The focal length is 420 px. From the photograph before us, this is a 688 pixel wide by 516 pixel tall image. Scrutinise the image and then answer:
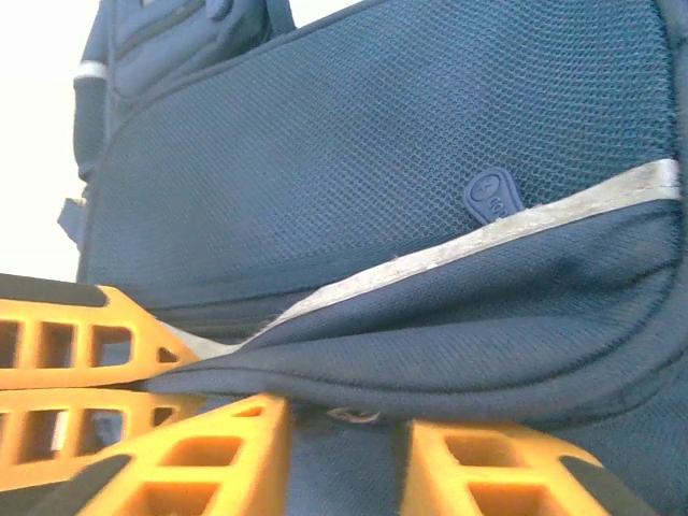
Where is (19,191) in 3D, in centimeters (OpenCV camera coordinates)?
(-31.4, -6.2, 40.9)

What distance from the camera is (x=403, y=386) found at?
7.4 centimetres

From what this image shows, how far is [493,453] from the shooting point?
7.2cm

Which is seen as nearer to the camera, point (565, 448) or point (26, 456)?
point (565, 448)

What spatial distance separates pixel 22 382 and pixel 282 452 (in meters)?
0.059

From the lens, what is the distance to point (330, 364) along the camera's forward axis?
0.267 feet

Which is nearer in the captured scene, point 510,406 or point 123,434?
point 510,406

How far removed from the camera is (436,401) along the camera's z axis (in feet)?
0.232

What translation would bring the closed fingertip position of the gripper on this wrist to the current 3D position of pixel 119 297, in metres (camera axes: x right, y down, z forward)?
(-0.059, -0.023, 0.016)

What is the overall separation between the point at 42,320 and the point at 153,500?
5.8 cm

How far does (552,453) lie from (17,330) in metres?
0.110

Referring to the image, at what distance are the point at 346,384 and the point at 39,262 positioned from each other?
39.6 cm

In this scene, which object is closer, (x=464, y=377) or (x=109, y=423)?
(x=464, y=377)

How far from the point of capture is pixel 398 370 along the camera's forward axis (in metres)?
0.076

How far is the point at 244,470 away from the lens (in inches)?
2.37

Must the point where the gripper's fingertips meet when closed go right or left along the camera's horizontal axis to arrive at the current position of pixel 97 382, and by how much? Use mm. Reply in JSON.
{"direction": "left", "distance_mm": 59}

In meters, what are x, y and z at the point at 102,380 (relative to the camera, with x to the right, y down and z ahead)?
(-0.057, 0.030, 0.101)

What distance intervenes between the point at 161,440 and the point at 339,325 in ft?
0.147

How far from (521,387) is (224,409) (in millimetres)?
54

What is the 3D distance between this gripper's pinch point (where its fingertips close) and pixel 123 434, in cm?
5.5

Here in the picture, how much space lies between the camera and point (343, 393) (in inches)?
3.07

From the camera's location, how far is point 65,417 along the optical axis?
0.094 m

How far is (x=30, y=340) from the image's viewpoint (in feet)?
0.306

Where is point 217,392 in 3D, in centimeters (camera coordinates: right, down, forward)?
(-2.9, 3.2, 9.9)
